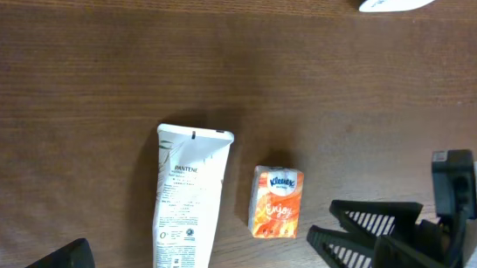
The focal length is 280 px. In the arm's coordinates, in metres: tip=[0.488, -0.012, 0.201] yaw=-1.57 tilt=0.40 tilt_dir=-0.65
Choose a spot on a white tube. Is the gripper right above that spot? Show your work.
White tube: at (194, 147)
Spot straight below the gripper: (185, 162)
Gap right in the picture ≈ 0.008 m
Gap up in the picture ≈ 0.014 m
Picture right, in the arm's axes = (cos(yaw), sin(yaw)) = (cos(-1.57), sin(-1.57)) = (0.001, -1.000)
Picture up, in the arm's axes = (-sin(yaw), cos(yaw)) = (1.000, 0.001)
Move = gap right · picture right + gap up · picture up = 0.008 · (0.001, -1.000) + 0.014 · (1.000, 0.001) = (0.014, -0.008) m
Target = tip + move = (0.488, -0.012) + (0.014, -0.008) = (0.502, -0.020) m
Distance to move = √(0.014² + (-0.008)²) = 0.016 m
Lined up (within 0.02 m)? 0.016 < 0.02, so yes
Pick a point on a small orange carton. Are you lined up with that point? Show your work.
Small orange carton: at (278, 181)
Spot straight below the gripper: (185, 162)
Gap right in the picture ≈ 0.096 m
Gap up in the picture ≈ -0.024 m
Picture right, in the arm's axes = (cos(yaw), sin(yaw)) = (cos(-1.57), sin(-1.57)) = (0.001, -1.000)
Picture up, in the arm's axes = (-sin(yaw), cos(yaw)) = (1.000, 0.001)
Move = gap right · picture right + gap up · picture up = 0.096 · (0.001, -1.000) + (-0.024) · (1.000, 0.001) = (-0.024, -0.096) m
Target = tip + move = (0.488, -0.012) + (-0.024, -0.096) = (0.464, -0.108) m
Distance to move = √((-0.024)² + (-0.096)²) = 0.099 m
Lined up (within 0.02 m)? 0.099 ≥ 0.02, so no
